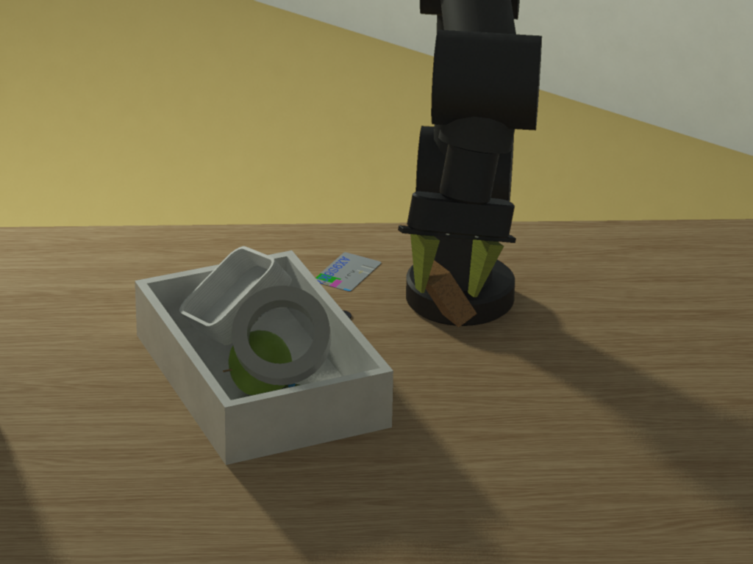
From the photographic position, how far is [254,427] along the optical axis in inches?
103.66

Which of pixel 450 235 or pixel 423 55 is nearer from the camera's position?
pixel 450 235

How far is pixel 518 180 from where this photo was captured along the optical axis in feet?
16.790

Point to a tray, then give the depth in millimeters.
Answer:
[231,291], 2849 millimeters

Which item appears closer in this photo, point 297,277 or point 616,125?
point 297,277

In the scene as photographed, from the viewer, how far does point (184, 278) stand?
9.368 feet

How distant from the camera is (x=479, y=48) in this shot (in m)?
2.507

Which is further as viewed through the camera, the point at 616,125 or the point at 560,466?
the point at 616,125

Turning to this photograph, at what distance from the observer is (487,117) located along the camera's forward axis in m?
2.516

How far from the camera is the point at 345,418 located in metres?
2.679

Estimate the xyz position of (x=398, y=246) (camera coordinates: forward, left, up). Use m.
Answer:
(3.083, -0.029, 0.046)

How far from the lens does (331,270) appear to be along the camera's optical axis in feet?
9.919

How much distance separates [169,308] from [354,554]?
49.8 centimetres

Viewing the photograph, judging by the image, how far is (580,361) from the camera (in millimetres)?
2844

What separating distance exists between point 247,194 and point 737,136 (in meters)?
1.087

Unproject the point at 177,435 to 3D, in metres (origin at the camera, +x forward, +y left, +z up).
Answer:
(2.690, 0.222, -0.172)

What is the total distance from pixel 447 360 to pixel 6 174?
2.440 meters

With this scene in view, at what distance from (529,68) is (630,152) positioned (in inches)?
109.38
